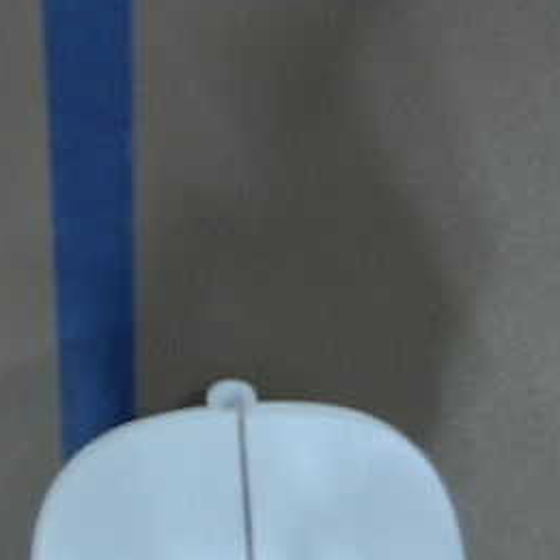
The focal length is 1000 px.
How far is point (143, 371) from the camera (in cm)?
13.1
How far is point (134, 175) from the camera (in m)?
0.119
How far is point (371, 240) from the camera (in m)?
0.125
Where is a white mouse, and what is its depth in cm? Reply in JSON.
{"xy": [246, 541], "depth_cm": 12.1}
